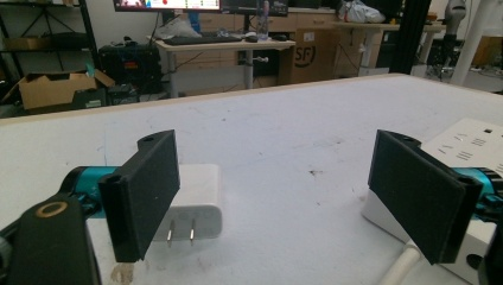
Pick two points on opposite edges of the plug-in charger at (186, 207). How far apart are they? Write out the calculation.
Actual size: about 5.2 cm
Opposite edges: (185, 166), (188, 239)
Size in the image = sqrt((188 - 185)^2 + (239 - 166)^2) = 73 px
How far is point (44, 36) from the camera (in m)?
2.477
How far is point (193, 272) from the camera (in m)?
0.147
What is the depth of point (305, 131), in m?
0.324
